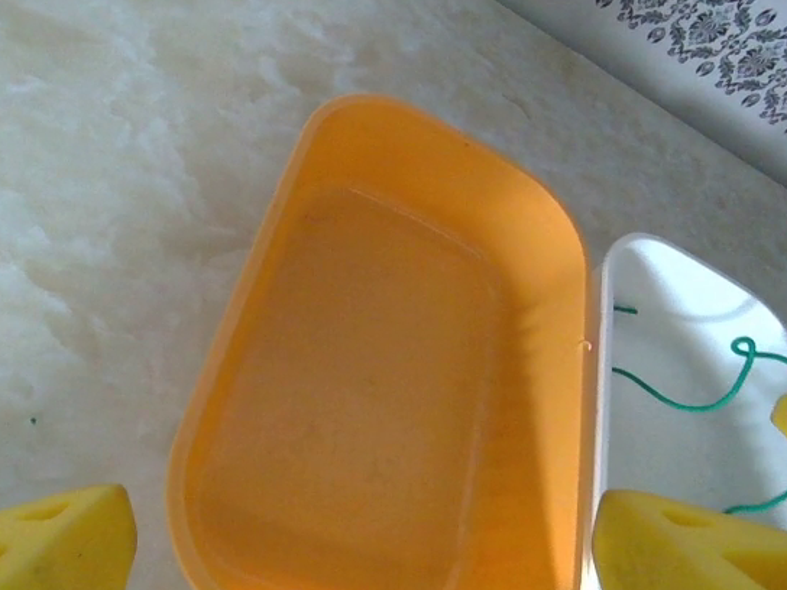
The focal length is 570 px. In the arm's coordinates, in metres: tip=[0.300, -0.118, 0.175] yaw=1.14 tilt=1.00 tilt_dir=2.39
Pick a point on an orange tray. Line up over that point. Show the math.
Orange tray: pixel (543, 246)
Going straight down, the gripper lands at: (179, 561)
Error right in the image ≈ 0.163 m
Error up in the image ≈ 0.164 m
Image right, in the arm's axes = (cos(yaw), sin(yaw)) = (cos(1.14), sin(1.14)) = (0.418, 0.909)
Image up, in the arm's axes = (-sin(yaw), cos(yaw)) = (-0.909, 0.418)
Move = error right × image right + error up × image up = 0.163 × (0.418, 0.909) + 0.164 × (-0.909, 0.418) = (-0.081, 0.217) m
Target = tip + move = (0.300, -0.118) + (-0.081, 0.217) = (0.219, 0.099) m
Distance to move = √((-0.081)² + 0.217²) = 0.232 m
Lined up before the move (within 0.02 m)? 0.232 ≥ 0.02, so no
